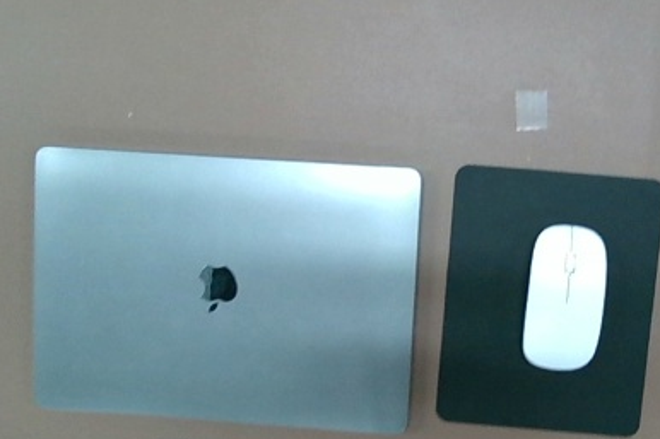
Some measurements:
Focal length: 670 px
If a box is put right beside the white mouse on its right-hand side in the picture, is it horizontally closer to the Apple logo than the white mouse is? no
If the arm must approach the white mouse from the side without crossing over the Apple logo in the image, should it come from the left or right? right
